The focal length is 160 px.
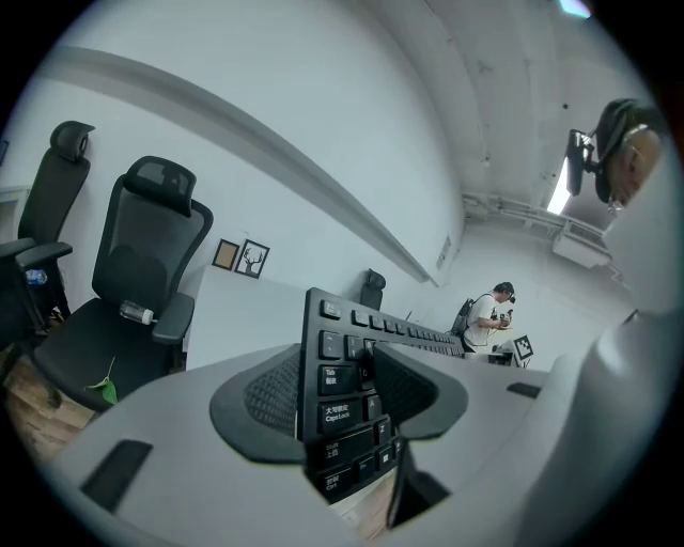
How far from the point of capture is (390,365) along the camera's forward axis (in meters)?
0.088

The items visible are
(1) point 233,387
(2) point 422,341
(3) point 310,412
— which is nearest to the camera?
(1) point 233,387

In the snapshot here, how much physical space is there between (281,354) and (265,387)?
0.024 m

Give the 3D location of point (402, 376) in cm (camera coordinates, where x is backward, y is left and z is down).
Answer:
(-7.7, -3.4, 5.8)

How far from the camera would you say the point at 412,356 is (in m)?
0.083

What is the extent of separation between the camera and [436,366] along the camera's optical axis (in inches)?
2.69

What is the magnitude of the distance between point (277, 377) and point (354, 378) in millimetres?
56

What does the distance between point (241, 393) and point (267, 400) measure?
0.023 meters

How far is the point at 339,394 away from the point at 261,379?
2.29 inches

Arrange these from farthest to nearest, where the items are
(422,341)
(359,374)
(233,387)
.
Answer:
(422,341) → (359,374) → (233,387)

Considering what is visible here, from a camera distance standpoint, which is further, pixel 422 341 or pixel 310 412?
pixel 422 341

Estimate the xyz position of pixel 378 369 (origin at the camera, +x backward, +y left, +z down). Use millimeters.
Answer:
(-99, -26, 67)

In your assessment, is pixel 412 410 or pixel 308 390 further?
pixel 308 390

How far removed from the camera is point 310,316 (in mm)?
106

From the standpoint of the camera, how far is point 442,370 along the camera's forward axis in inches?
2.57

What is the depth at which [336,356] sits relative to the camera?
0.102 m

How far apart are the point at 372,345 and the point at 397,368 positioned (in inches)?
1.55

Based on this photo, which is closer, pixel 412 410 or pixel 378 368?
pixel 412 410

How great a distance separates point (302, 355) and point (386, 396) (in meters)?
0.064

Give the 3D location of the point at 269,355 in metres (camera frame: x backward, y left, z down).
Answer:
(-0.086, 0.043, 0.051)

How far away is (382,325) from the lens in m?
0.133

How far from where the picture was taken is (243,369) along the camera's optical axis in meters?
0.068

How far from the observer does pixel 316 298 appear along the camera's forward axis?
0.113 meters
